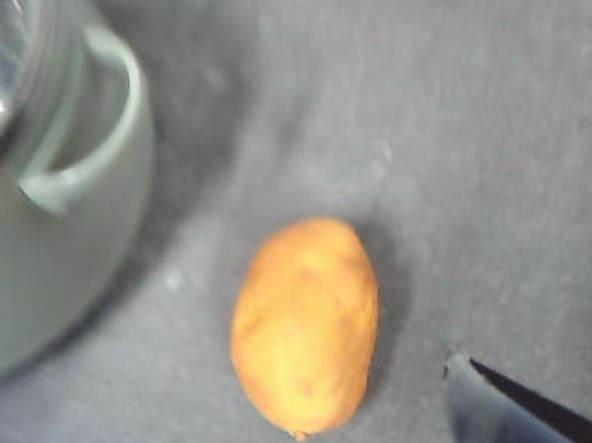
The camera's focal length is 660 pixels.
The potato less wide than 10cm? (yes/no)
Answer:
Yes
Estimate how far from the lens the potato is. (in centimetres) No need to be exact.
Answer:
27cm
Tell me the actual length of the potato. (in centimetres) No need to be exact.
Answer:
9cm
